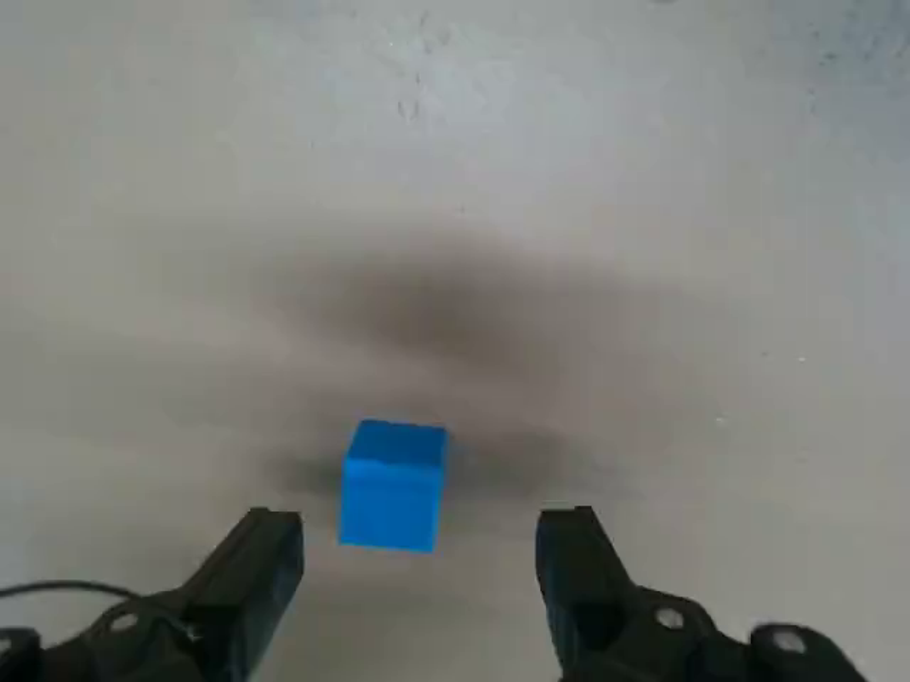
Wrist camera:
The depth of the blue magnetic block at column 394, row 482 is 18.5 centimeters.
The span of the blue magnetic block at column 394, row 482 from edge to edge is 3.4 centimeters.
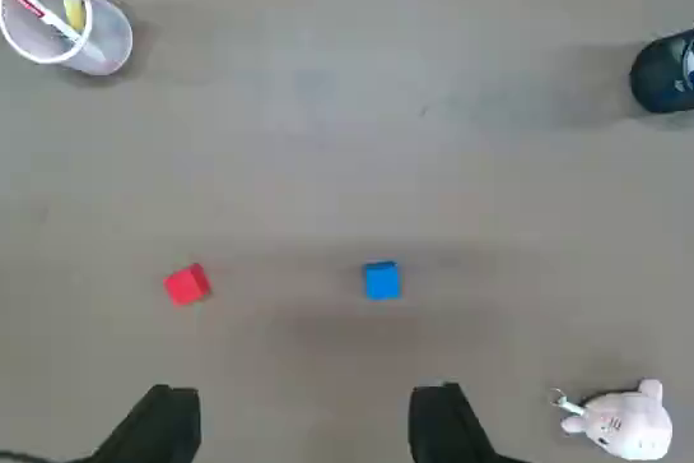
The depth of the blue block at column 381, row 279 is 55.3 centimeters.
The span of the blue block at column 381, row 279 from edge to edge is 4.1 centimeters.
